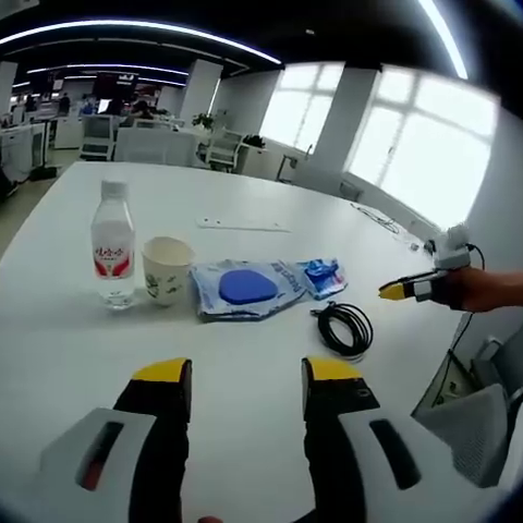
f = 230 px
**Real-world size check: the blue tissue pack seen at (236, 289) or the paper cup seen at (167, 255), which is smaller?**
the paper cup

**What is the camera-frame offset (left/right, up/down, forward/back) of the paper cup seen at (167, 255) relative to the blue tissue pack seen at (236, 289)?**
left by 9.0 centimetres, up by 5.4 centimetres, back by 7.8 centimetres

